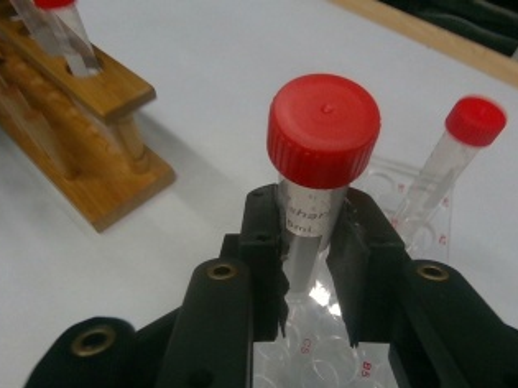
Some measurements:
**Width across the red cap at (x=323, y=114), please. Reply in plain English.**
Close to 1.6 cm.

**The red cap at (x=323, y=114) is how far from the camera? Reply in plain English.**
Estimated at 5.2 cm.

